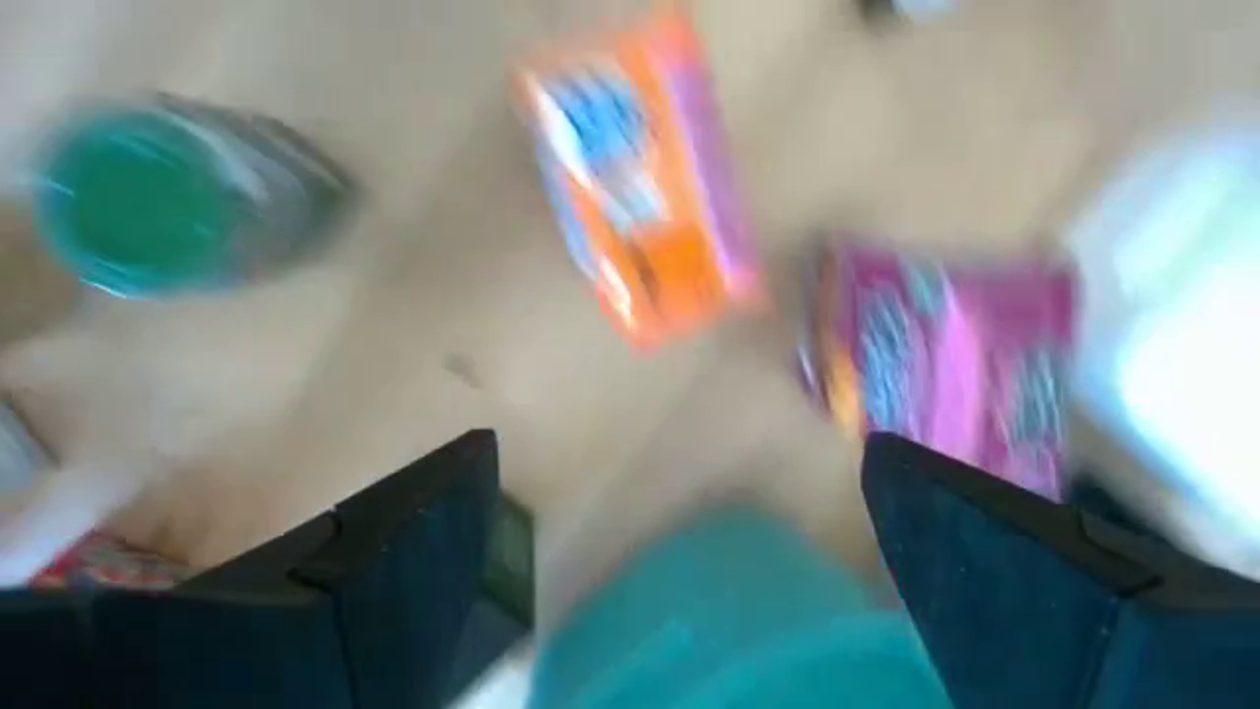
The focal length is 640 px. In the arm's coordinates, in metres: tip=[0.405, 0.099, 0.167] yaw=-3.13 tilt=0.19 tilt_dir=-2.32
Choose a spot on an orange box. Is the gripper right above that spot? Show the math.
Orange box: at (640, 166)
Where the gripper would land: (597, 307)
Offset right in the picture ≈ 0.000 m
Offset up in the picture ≈ 0.051 m
Picture right, in the arm's axes = (cos(yaw), sin(yaw)) = (cos(-3.13), sin(-3.13)) = (-1.000, -0.012)
Picture up, in the arm's axes = (-sin(yaw), cos(yaw)) = (0.012, -1.000)
Move = offset right * picture right + offset up * picture up = 0.000 * (-1.000, -0.012) + 0.051 * (0.012, -1.000) = (0.001, -0.051) m
Target = tip + move = (0.405, 0.099) + (0.001, -0.051) = (0.406, 0.048) m
Length of the move = sqrt(0.001^2 + (-0.051)^2) = 0.051 m
Lined up (within 0.02 m)? 0.051 >= 0.02, so no
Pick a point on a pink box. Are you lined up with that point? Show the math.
Pink box: at (945, 375)
Where the gripper would land: (597, 307)
Offset right in the picture ≈ 0.085 m
Offset up in the picture ≈ -0.002 m
Picture right, in the arm's axes = (cos(yaw), sin(yaw)) = (cos(-3.13), sin(-3.13)) = (-1.000, -0.012)
Picture up, in the arm's axes = (-sin(yaw), cos(yaw)) = (0.012, -1.000)
Move = offset right * picture right + offset up * picture up = 0.085 * (-1.000, -0.012) + (-0.002) * (0.012, -1.000) = (-0.085, 0.001) m
Target = tip + move = (0.405, 0.099) + (-0.085, 0.001) = (0.320, 0.100) m
Length of the move = sqrt((-0.085)^2 + 0.001^2) = 0.085 m
Lined up (within 0.02 m)? 0.085 >= 0.02, so no
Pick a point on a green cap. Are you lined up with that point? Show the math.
Green cap: at (148, 197)
Where the gripper would land: (597, 307)
Offset right in the picture ≈ -0.116 m
Offset up in the picture ≈ 0.044 m
Picture right, in the arm's axes = (cos(yaw), sin(yaw)) = (cos(-3.13), sin(-3.13)) = (-1.000, -0.012)
Picture up, in the arm's axes = (-sin(yaw), cos(yaw)) = (0.012, -1.000)
Move = offset right * picture right + offset up * picture up = -0.116 * (-1.000, -0.012) + 0.044 * (0.012, -1.000) = (0.117, -0.043) m
Target = tip + move = (0.405, 0.099) + (0.117, -0.043) = (0.522, 0.056) m
Length of the move = sqrt(0.117^2 + (-0.043)^2) = 0.125 m
Lined up (within 0.02 m)? 0.125 >= 0.02, so no
